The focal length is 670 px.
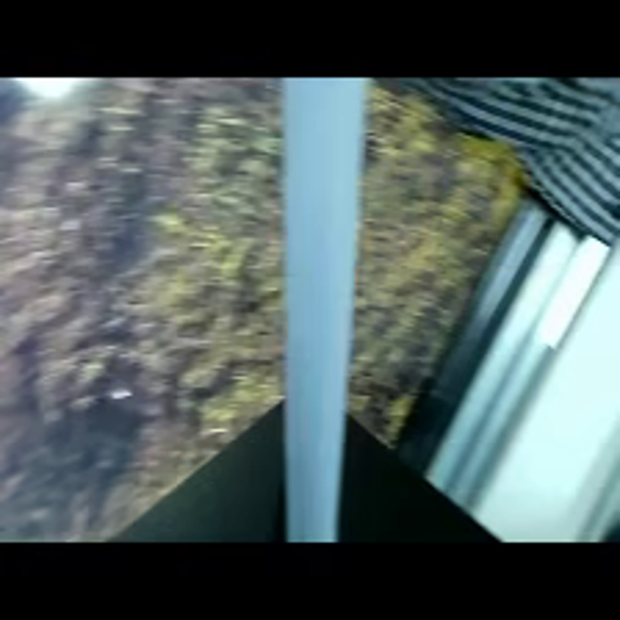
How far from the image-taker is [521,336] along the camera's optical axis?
1.392 ft

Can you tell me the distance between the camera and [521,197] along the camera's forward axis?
1.376 ft

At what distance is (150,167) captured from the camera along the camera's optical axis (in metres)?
0.38

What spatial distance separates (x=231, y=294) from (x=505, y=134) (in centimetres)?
18.9

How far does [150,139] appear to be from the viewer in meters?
0.38

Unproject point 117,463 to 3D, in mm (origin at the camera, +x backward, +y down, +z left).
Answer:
(-386, 83, 100)

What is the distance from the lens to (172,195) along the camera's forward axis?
380 millimetres

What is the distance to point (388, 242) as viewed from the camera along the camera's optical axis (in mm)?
404

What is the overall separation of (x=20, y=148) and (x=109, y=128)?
4.9 centimetres

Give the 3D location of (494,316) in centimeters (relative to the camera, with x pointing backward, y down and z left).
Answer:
(-42.0, -0.2, -13.0)

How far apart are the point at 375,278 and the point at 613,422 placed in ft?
0.61

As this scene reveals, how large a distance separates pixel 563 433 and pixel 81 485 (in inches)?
11.81

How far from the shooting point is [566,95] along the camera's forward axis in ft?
1.26

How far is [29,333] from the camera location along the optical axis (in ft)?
1.21

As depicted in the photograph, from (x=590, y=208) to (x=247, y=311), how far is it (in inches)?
8.89

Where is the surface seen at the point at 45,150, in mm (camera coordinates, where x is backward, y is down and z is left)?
(-364, -93, 133)

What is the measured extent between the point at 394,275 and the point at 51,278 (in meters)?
0.20

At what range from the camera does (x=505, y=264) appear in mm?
423
